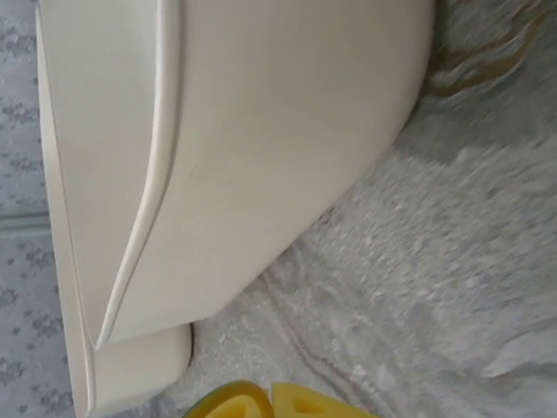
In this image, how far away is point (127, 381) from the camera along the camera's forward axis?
32.4 centimetres

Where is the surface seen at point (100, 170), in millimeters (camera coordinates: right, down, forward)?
(-120, -26, 319)

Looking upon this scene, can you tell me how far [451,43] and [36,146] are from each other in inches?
25.43

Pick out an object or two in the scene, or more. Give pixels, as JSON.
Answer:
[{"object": "yellow cable", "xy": [220, 399]}]

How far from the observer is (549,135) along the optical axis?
0.342 feet

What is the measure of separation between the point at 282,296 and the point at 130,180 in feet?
0.52

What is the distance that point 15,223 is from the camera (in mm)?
764

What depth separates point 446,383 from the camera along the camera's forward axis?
0.13 m

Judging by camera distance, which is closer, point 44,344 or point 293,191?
point 293,191

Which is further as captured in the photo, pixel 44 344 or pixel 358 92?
pixel 44 344

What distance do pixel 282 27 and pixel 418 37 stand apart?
40 millimetres

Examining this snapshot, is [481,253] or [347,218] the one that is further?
[347,218]

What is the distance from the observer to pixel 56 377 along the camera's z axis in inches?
27.26

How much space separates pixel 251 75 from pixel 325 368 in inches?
5.31

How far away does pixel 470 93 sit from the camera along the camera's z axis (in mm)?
121

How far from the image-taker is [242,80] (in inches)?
3.67

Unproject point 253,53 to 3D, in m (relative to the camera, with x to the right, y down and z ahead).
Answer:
(-0.005, -0.030, 0.092)

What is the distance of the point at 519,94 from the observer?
110mm
